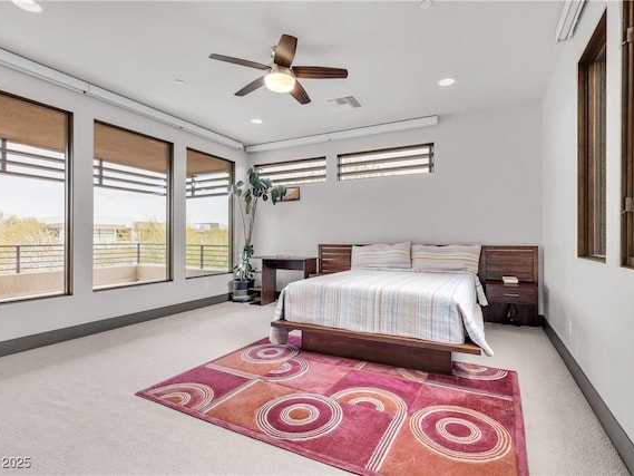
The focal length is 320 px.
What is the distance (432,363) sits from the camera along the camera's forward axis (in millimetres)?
2600

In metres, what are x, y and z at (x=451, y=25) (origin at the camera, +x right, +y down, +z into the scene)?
(1.10, -1.73, 2.59)

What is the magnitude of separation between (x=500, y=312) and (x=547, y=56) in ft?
9.53

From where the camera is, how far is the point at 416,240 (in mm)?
4767

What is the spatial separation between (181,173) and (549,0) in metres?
4.64

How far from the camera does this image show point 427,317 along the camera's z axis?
8.26ft

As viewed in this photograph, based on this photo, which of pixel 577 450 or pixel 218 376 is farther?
pixel 218 376

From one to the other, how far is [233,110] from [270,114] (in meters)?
0.49

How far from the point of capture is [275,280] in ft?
19.0

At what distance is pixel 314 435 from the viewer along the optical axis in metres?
1.78

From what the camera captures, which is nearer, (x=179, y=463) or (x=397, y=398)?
(x=179, y=463)

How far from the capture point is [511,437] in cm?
173

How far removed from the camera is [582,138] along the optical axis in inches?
95.4

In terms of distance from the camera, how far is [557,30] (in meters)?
2.59

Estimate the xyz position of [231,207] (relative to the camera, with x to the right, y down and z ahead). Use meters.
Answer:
(-1.58, -0.56, 6.00)

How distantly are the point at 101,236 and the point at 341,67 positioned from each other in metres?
3.44

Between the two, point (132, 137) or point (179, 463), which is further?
point (132, 137)

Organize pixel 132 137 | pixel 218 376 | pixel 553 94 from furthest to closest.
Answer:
pixel 132 137 > pixel 553 94 > pixel 218 376

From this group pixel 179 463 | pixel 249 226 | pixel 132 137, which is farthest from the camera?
pixel 249 226

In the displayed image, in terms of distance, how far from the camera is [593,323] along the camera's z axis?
2058mm

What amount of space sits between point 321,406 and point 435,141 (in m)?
3.98

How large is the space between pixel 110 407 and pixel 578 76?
13.5 ft

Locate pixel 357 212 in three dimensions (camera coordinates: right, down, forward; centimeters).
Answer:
(66, -42, 523)
